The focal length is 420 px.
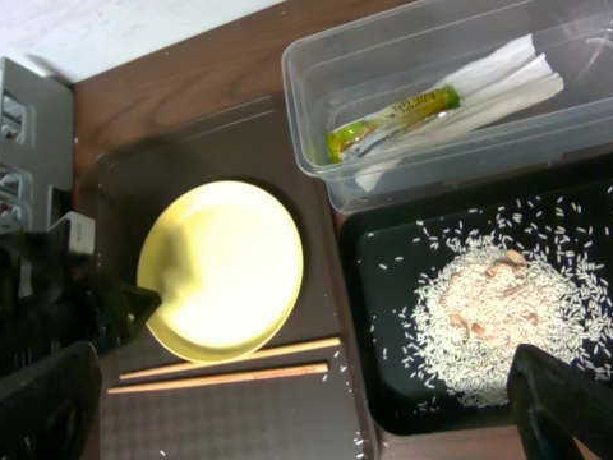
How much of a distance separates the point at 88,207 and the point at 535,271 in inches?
19.43

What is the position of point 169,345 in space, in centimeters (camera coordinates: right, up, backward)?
(-13.9, -11.7, -41.6)

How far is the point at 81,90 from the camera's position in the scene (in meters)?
0.57

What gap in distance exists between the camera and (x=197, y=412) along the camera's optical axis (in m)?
0.40

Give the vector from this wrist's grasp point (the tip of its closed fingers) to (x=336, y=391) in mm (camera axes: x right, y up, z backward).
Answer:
(29, -111, -280)

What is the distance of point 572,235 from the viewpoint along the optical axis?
0.36 m

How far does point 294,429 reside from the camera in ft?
1.23

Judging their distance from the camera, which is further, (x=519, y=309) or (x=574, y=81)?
(x=574, y=81)

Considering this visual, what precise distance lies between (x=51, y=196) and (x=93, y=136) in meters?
0.10

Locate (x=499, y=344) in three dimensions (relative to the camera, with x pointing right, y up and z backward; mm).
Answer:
(162, -96, -349)

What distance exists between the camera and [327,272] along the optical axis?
40.5 cm

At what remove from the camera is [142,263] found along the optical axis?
45.4cm

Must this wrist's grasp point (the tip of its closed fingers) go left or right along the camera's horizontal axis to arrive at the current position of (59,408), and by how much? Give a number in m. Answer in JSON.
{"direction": "left", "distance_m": 0.047}

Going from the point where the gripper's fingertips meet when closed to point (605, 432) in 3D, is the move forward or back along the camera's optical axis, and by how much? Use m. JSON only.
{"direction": "back", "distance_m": 0.027}

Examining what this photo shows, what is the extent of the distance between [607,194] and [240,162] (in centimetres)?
35.3

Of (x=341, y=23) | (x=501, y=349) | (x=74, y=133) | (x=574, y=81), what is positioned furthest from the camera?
(x=74, y=133)

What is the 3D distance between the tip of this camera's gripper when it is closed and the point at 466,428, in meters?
0.28

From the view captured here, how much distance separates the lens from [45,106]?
0.51 metres

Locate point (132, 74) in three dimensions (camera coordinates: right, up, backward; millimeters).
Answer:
(-235, 209, -549)

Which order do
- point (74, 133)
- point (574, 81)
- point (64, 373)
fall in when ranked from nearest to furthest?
point (64, 373) < point (574, 81) < point (74, 133)

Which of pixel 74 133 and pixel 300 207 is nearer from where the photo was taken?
pixel 300 207

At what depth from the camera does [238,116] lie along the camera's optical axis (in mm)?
481

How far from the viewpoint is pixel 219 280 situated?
432 millimetres

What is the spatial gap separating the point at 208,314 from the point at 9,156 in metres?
0.28

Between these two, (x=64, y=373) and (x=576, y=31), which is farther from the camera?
(x=576, y=31)

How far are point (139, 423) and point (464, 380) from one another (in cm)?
31.6

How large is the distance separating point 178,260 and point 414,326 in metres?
0.26
